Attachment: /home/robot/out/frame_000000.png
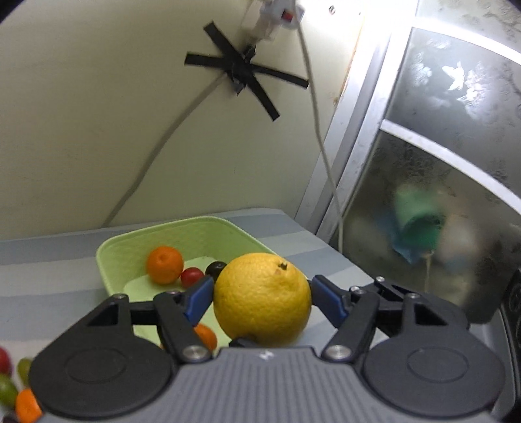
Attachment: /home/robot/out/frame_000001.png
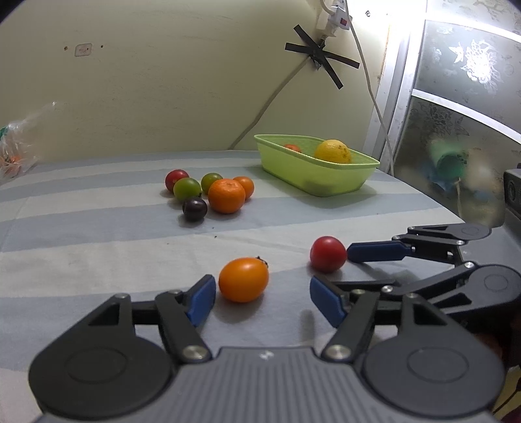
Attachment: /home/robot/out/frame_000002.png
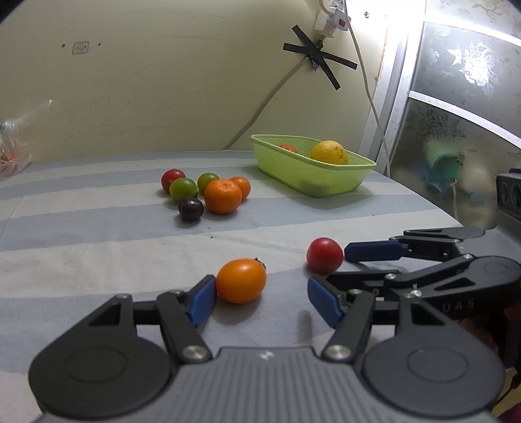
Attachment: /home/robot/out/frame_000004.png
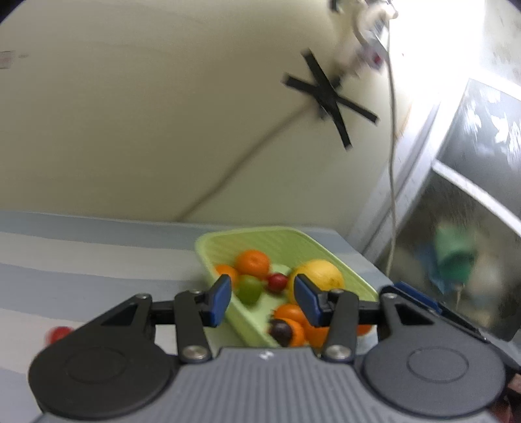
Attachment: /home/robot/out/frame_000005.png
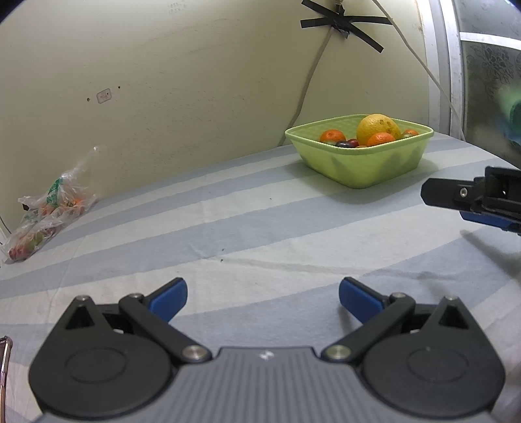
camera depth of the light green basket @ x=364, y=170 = 0.249 m
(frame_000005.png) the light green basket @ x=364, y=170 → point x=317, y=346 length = 0.193 m
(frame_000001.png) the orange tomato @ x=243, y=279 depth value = 0.149 m
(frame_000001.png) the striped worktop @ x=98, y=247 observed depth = 0.175 m
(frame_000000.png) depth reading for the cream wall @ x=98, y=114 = 0.233 m
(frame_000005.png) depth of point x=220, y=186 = 0.364 m
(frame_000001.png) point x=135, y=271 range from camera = 0.163 m
